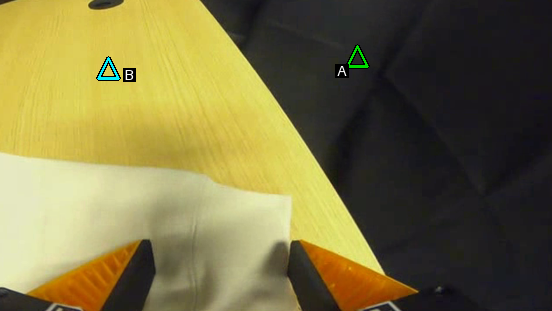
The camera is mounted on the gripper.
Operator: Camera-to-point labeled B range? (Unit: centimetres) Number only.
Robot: 21.3
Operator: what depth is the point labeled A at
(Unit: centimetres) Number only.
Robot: 47.2
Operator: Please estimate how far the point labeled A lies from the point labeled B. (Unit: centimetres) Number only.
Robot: 41.9
